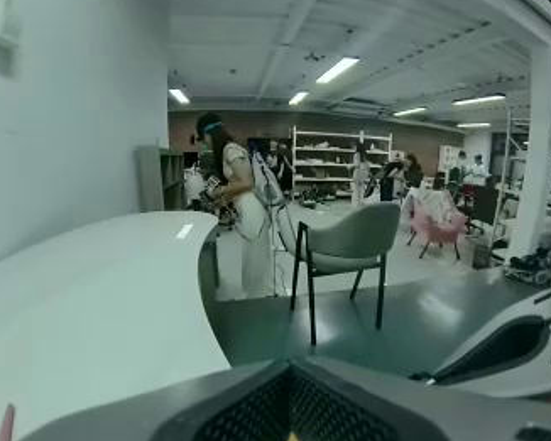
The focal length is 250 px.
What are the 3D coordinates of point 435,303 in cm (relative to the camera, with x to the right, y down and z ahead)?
(117.9, 60.6, 164.0)

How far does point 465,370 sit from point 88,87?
52.95 inches

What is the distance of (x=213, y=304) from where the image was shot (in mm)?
1648

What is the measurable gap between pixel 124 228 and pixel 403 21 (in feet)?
11.144

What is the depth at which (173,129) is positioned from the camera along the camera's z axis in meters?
5.177

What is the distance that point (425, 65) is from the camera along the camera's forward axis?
130.22 inches

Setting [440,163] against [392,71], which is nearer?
[392,71]

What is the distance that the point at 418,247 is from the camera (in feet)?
11.013

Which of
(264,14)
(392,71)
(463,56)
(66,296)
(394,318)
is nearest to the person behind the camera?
(66,296)

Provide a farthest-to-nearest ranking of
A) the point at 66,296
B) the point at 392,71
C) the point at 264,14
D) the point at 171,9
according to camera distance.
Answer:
the point at 392,71
the point at 264,14
the point at 171,9
the point at 66,296

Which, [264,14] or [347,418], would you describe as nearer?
[347,418]

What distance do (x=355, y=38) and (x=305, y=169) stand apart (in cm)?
261.6

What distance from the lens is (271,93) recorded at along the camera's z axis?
4915mm

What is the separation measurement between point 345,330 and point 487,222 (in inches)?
148.02

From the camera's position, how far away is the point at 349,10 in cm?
227.4

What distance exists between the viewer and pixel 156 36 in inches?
66.13

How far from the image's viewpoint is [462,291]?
1.783 m

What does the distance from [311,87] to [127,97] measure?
4129 millimetres

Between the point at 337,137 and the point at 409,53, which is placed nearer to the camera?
the point at 409,53

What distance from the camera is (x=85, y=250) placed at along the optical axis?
55.0 centimetres

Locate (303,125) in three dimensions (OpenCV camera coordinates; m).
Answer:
(0.550, -1.911, 4.982)

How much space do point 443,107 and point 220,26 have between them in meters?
4.373

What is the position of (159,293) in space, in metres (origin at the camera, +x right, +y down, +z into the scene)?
(-0.190, 0.117, 0.391)
